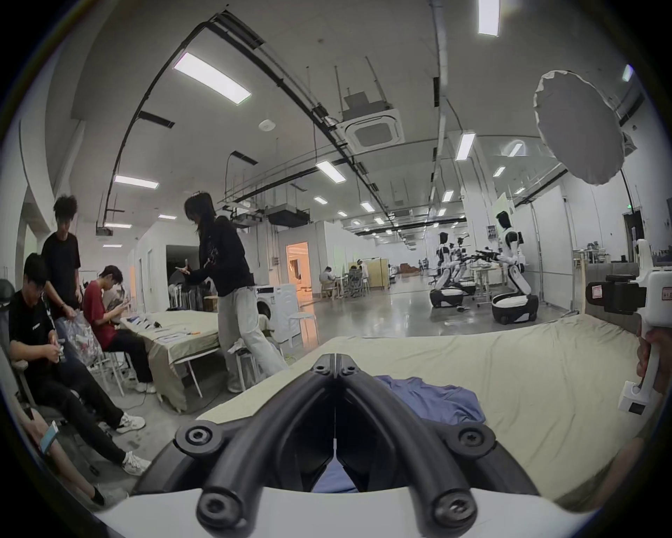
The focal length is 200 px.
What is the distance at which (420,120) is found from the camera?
15.288ft

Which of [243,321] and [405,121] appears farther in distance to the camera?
[405,121]

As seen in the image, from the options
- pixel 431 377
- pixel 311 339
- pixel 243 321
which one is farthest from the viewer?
pixel 311 339

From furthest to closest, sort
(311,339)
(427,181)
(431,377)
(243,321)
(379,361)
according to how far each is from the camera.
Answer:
1. (427,181)
2. (311,339)
3. (243,321)
4. (379,361)
5. (431,377)

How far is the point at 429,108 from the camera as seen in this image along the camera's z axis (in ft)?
13.377

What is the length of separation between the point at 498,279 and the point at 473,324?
2.905m

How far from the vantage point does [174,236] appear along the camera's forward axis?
5223 mm

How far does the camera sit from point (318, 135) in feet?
17.393

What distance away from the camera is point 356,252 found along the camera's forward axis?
28.456ft

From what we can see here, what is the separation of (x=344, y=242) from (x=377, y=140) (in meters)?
5.636

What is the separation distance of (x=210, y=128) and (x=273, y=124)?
3429 millimetres

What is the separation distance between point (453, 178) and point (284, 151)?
6.346 meters

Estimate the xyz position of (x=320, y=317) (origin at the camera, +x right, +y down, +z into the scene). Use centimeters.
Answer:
(-37.2, 112.3, 462.6)

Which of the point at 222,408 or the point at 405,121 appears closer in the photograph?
the point at 222,408

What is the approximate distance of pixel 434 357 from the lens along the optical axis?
2.831 feet

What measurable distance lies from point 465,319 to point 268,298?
3.131 meters

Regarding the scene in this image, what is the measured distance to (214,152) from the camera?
16.601 ft

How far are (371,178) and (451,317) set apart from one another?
7174mm

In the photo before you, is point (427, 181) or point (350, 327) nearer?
point (350, 327)

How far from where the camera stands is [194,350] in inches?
44.90

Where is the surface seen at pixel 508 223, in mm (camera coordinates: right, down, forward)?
(2473, -670, 2096)

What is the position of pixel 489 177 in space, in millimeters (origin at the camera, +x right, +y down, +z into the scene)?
(5016, -3045, 4776)

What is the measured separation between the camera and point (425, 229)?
7.810 metres
